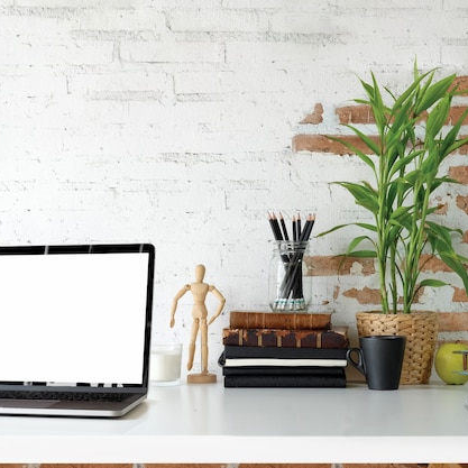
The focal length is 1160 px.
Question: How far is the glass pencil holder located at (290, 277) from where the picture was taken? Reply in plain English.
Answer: The glass pencil holder located at (290, 277) sits 1.81 m from the camera.

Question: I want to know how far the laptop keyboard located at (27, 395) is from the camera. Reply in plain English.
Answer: Looking through the camera, the laptop keyboard located at (27, 395) is about 1.65 m away.

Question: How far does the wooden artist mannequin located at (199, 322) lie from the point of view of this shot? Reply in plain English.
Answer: The wooden artist mannequin located at (199, 322) appears at a camera distance of 1.83 m.

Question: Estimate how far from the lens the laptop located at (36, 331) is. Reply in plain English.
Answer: The depth at the laptop located at (36, 331) is 1.70 m.

